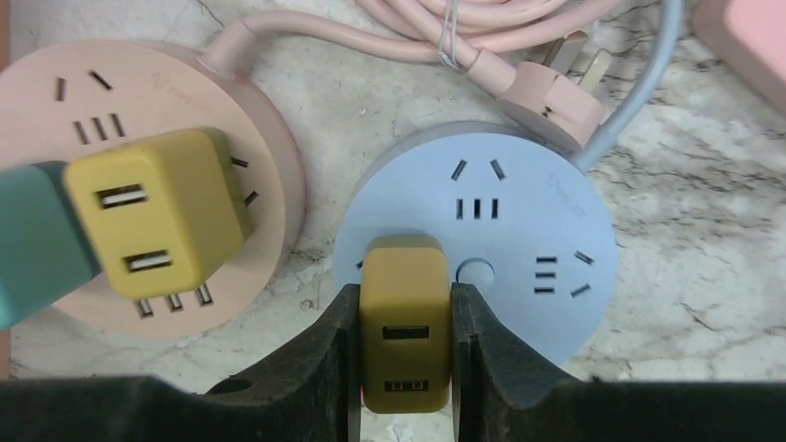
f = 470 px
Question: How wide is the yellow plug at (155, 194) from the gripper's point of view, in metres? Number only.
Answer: 0.045

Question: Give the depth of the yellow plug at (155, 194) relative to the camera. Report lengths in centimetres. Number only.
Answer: 11.6

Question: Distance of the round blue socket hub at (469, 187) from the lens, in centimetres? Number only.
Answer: 16.3

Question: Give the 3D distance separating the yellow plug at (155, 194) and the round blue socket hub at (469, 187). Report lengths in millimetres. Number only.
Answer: 95

